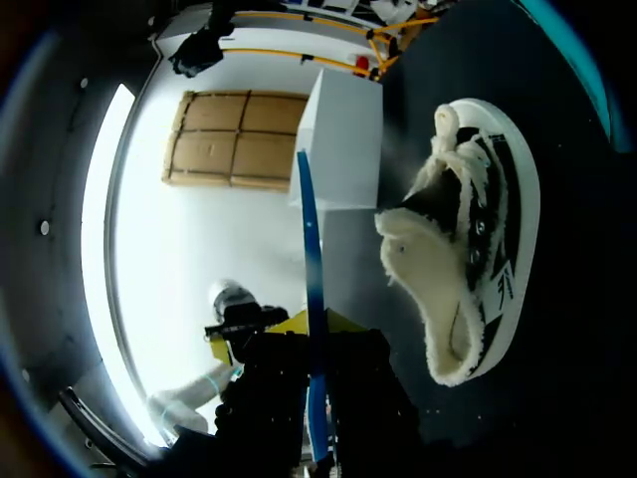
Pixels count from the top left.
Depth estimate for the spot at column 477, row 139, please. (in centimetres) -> 10.9
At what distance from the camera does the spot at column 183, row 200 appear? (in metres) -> 1.411
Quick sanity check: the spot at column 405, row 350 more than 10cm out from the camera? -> Yes.
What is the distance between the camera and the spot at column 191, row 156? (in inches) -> 50.1
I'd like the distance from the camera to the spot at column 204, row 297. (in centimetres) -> 148.2
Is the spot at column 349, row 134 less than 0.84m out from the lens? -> Yes.
